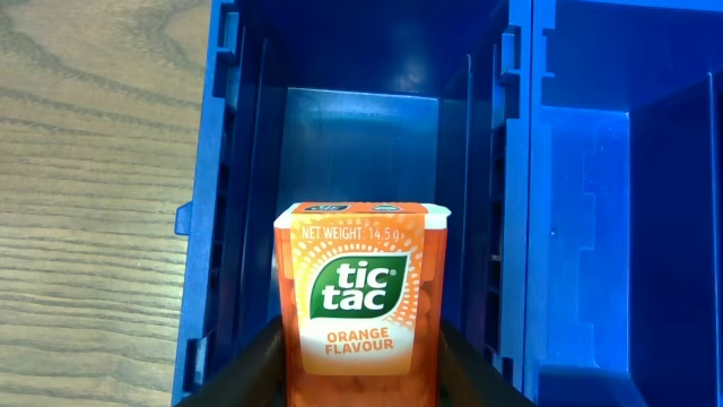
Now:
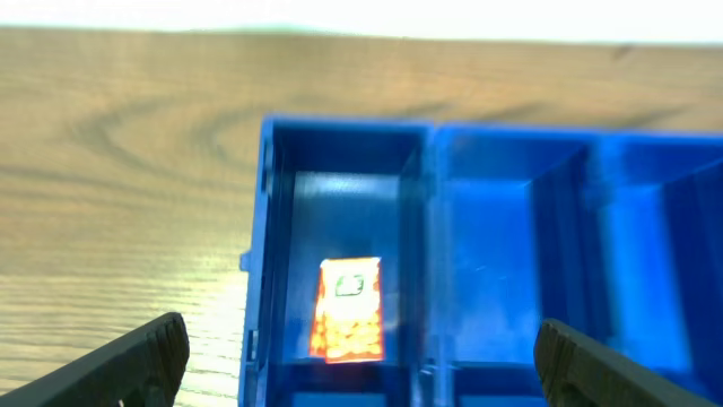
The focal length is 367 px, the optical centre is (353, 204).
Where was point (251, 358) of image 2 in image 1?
[191, 386]
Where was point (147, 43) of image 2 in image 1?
out of view
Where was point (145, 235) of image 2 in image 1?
[72, 170]
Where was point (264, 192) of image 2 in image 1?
[220, 98]
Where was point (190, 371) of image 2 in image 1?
[139, 359]
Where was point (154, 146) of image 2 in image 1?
[81, 39]
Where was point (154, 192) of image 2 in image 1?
[83, 108]
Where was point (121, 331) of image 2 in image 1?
[41, 303]
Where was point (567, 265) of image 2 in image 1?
[697, 238]
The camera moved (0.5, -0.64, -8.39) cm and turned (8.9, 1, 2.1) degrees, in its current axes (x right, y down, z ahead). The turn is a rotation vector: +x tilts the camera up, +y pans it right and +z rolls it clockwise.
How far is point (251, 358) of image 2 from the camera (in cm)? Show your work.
In image 1: (191, 386)
Lens distortion: small
With the camera's turn undone = (191, 386) rotated by (-8.9, -1, -2.1) degrees = (175, 472)
Parallax in y = 472 - 358 = 114 px
Pixels from centre = 472 - 204 = 268 px
Depth = (focal length * move down - pixels from centre * move ahead) / parallax = (367 * (-0.64) - 268 * (-8.39)) / 114 = (-234.88 - (-2248.52)) / 114 = 2013.64 / 114 = 17.7 cm
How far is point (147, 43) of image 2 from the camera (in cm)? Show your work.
In image 1: out of view, so can't triangulate
Depth by eye ≈ 30.9 cm
